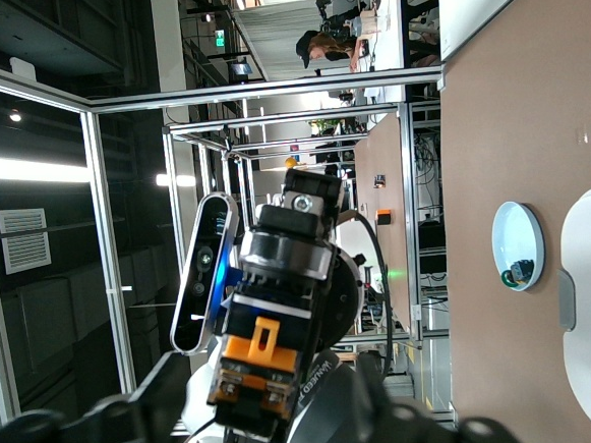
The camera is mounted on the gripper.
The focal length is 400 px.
- distance from camera to the point at x=215, y=290: 29.1 cm
- distance from camera to the point at x=474, y=302: 110.1 cm
- distance from camera to the point at x=535, y=320: 77.3 cm
- distance from camera to the point at x=17, y=409: 90.2 cm
- distance from camera to the point at x=530, y=29: 73.4 cm
- distance from camera to the point at x=281, y=379: 23.0 cm
- the point at x=382, y=38 camera depth: 230.3 cm
